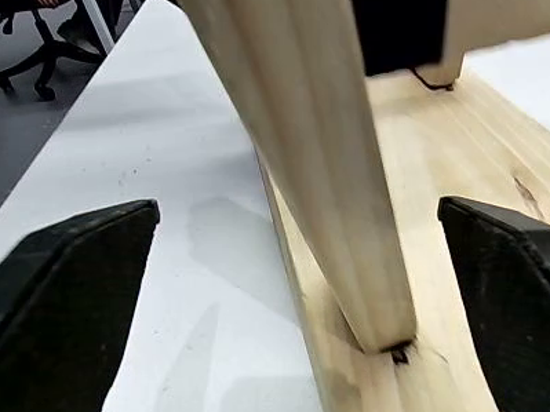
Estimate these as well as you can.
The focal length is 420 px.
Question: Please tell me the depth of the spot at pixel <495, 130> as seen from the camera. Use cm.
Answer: roughly 22.8 cm

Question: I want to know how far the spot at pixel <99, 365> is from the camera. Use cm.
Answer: roughly 7.6 cm

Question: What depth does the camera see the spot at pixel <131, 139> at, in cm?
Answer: roughly 30.6 cm

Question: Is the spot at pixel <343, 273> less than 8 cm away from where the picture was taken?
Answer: nope

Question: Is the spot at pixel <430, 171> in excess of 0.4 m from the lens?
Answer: nope

